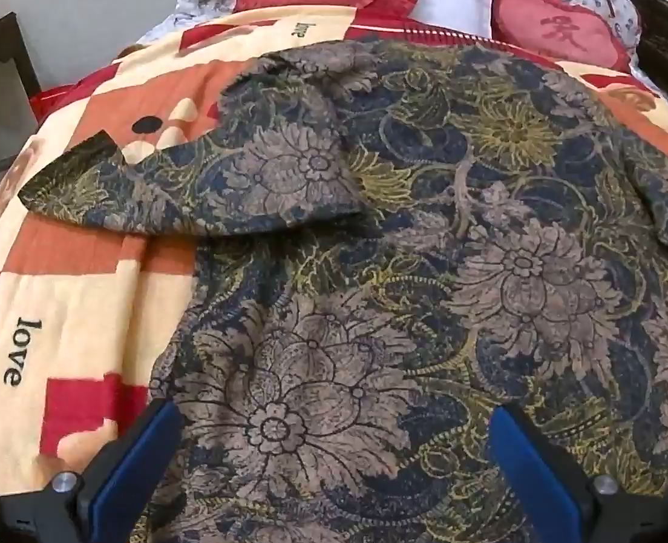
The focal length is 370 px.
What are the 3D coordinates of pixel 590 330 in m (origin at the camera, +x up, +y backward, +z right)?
(-0.037, -0.206, 0.175)

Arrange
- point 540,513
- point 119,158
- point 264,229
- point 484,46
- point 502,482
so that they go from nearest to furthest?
point 540,513 < point 502,482 < point 264,229 < point 119,158 < point 484,46

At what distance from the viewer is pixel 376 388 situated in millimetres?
197

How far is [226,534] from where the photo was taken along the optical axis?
5.93 inches

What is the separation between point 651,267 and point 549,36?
28.24 inches

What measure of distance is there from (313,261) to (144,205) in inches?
5.25

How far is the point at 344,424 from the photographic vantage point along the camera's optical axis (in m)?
0.19

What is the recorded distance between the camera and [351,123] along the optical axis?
0.31m

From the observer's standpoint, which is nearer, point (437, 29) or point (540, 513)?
point (540, 513)

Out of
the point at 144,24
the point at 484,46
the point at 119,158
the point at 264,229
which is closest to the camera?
the point at 264,229

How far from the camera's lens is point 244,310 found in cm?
21.3

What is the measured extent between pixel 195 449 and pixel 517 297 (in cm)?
21.7

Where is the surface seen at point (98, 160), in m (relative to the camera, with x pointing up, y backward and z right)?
(0.105, -0.279, -0.213)

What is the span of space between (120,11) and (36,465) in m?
1.53

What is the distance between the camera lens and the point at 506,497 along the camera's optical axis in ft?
0.50

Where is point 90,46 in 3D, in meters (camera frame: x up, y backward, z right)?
(0.957, -1.078, -1.000)

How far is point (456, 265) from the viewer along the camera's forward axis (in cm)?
24.0

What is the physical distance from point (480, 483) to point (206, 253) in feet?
0.74

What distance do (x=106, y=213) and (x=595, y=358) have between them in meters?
0.37

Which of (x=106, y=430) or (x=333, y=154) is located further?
(x=333, y=154)

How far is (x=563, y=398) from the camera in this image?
0.586 feet

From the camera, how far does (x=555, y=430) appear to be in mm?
169

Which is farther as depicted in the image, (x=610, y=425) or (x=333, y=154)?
(x=333, y=154)
